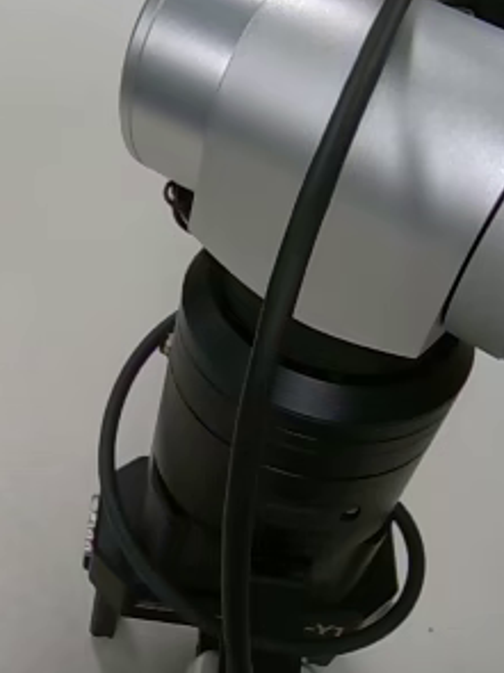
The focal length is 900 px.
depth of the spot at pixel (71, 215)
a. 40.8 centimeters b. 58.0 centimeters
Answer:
b
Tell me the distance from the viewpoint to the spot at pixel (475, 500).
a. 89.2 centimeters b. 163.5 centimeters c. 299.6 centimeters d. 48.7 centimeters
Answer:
d
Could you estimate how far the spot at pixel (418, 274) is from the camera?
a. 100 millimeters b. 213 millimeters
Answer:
b
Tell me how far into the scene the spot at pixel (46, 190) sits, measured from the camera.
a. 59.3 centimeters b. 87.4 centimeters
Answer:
a
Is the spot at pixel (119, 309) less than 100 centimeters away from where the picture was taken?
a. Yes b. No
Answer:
a
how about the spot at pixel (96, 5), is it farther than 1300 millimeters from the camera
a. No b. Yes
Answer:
a
